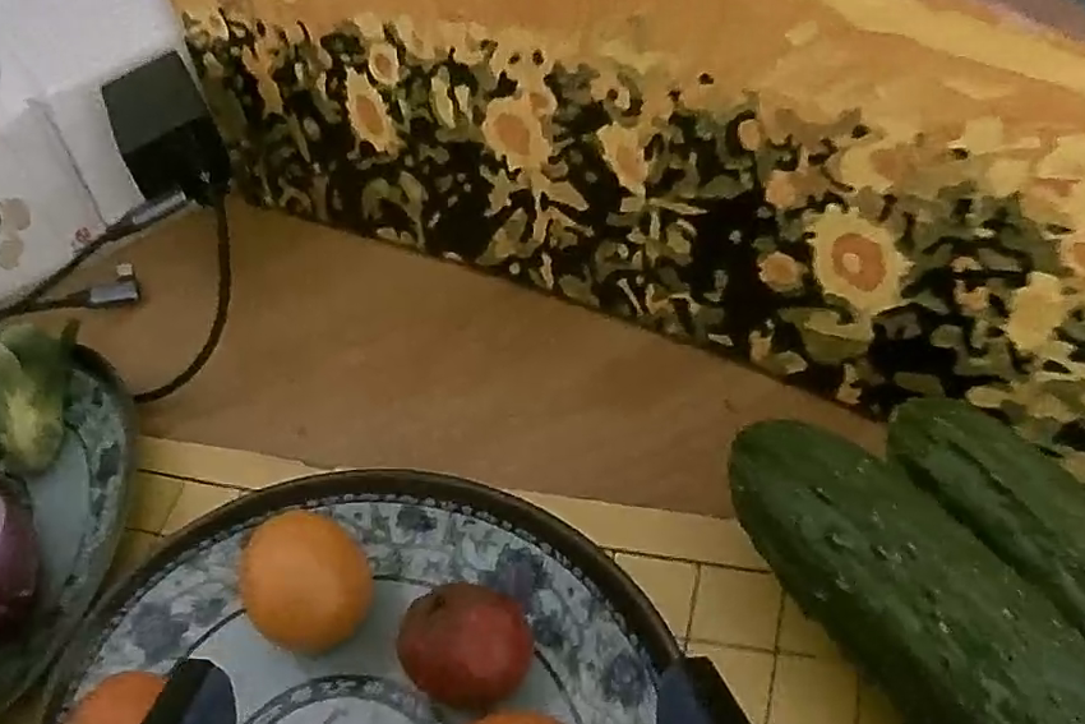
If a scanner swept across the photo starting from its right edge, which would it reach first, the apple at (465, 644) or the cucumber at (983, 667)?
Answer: the cucumber
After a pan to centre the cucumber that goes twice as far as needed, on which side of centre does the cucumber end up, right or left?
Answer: left
